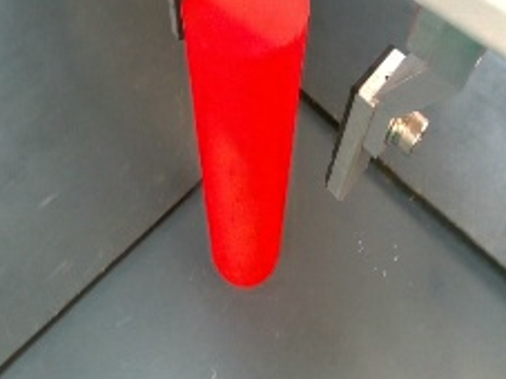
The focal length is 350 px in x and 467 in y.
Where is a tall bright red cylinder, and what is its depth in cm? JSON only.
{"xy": [246, 18], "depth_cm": 13.0}
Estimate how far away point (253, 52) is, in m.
0.122
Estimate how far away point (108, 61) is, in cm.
23.5
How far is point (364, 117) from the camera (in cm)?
10.8
